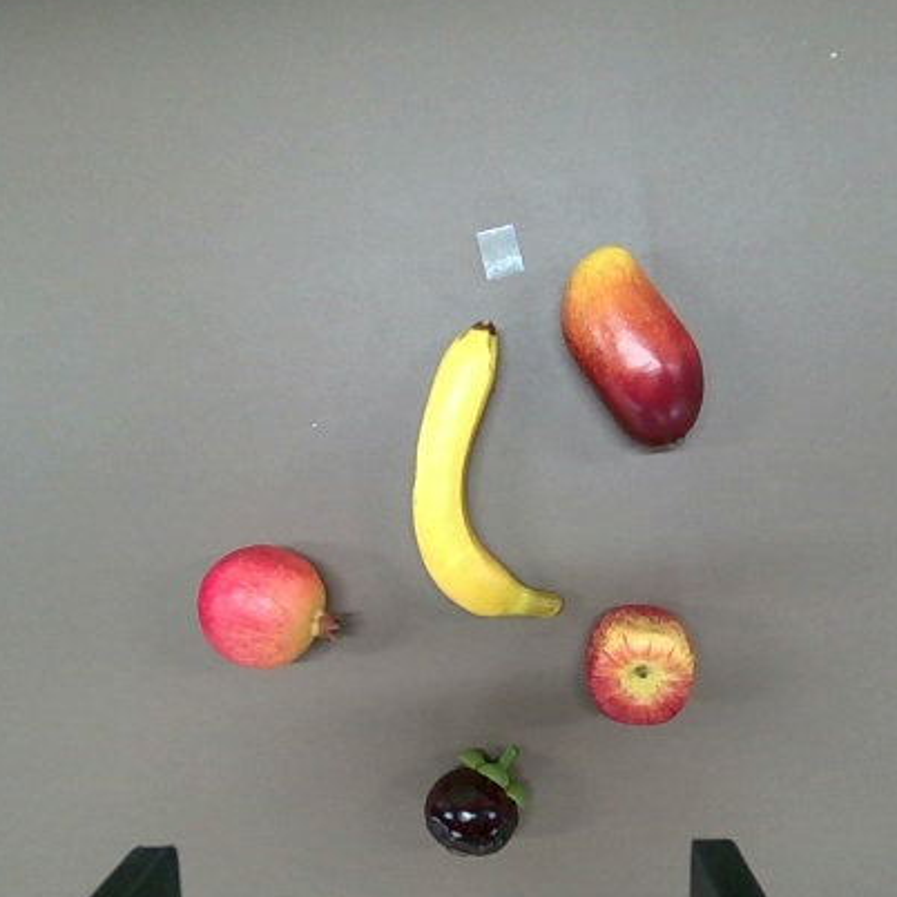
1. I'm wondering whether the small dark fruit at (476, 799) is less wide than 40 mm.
no
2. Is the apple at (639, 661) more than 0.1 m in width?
no
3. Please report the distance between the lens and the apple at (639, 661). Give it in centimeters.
51.1 cm
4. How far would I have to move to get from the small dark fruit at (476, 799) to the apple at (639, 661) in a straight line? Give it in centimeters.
13.9 cm
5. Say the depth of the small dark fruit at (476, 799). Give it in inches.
21.5 in
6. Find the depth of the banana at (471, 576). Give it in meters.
0.537 m
